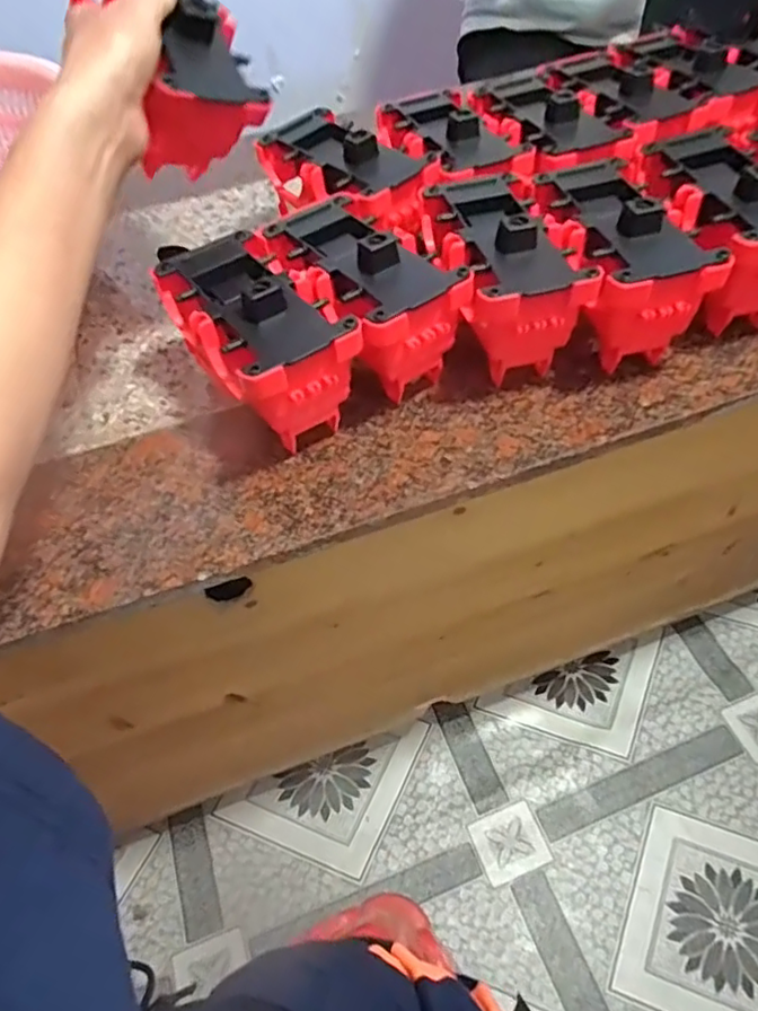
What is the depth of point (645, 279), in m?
0.42
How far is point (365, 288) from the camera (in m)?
0.41
